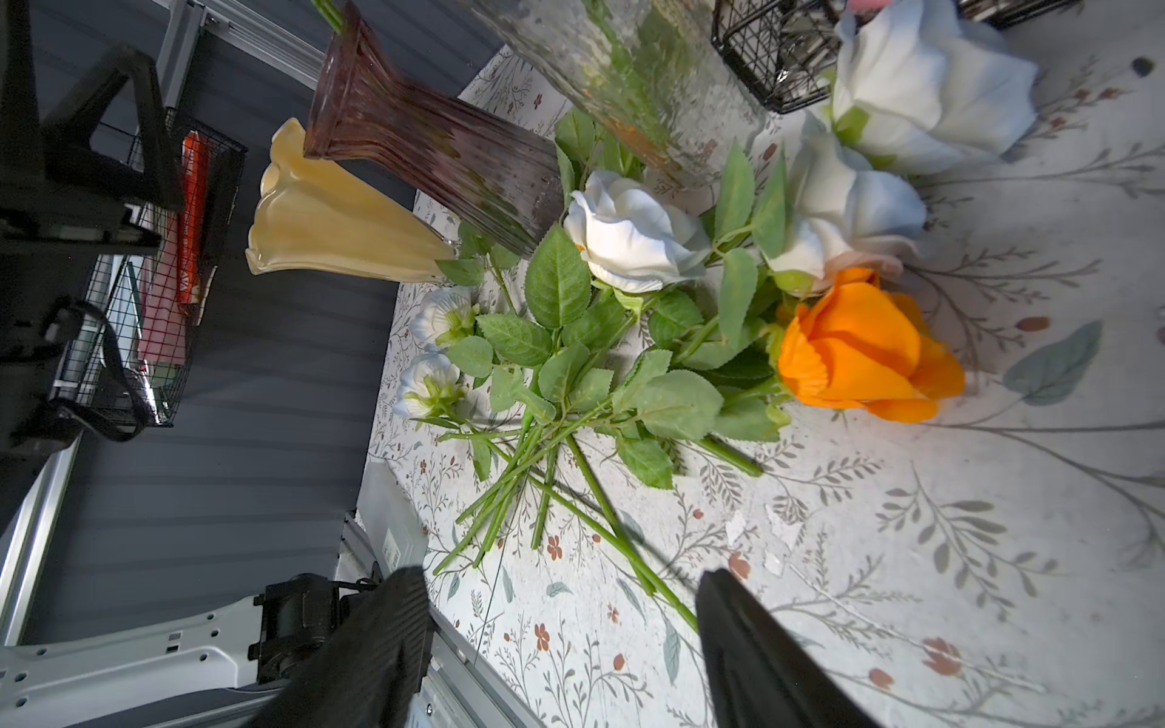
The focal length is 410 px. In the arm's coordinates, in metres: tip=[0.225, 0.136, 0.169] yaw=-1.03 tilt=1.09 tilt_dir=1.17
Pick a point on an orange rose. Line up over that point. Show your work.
Orange rose: pixel (863, 357)
Spot straight below the gripper: (818, 549)
Gap right in the picture ≈ 0.045 m
Gap up in the picture ≈ 0.067 m
Picture right, in the arm's axes = (cos(yaw), sin(yaw)) = (cos(-1.03), sin(-1.03)) = (0.515, -0.857)
Picture up, in the arm's axes = (-sin(yaw), cos(yaw)) = (0.857, 0.515)
Move = gap right × picture right + gap up × picture up = 0.045 × (0.515, -0.857) + 0.067 × (0.857, 0.515) = (0.081, -0.004) m
Target = tip + move = (0.225, 0.136) + (0.081, -0.004) = (0.306, 0.132) m
Distance to move = √(0.081² + (-0.004)²) = 0.081 m
Already lined up (within 0.02 m)? 0.081 ≥ 0.02, so no
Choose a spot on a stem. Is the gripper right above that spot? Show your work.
Stem: pixel (758, 471)
Spot straight below the gripper: (818, 549)
Gap right in the picture ≈ -0.021 m
Gap up in the picture ≈ 0.035 m
Picture right, in the arm's axes = (cos(yaw), sin(yaw)) = (cos(-1.03), sin(-1.03)) = (0.515, -0.857)
Picture up, in the arm's axes = (-sin(yaw), cos(yaw)) = (0.857, 0.515)
Move = gap right × picture right + gap up × picture up = -0.021 × (0.515, -0.857) + 0.035 × (0.857, 0.515) = (0.019, 0.036) m
Target = tip + move = (0.225, 0.136) + (0.019, 0.036) = (0.244, 0.172) m
Distance to move = √(0.019² + 0.036²) = 0.041 m
Lined up (within 0.02 m)? 0.041 ≥ 0.02, so no
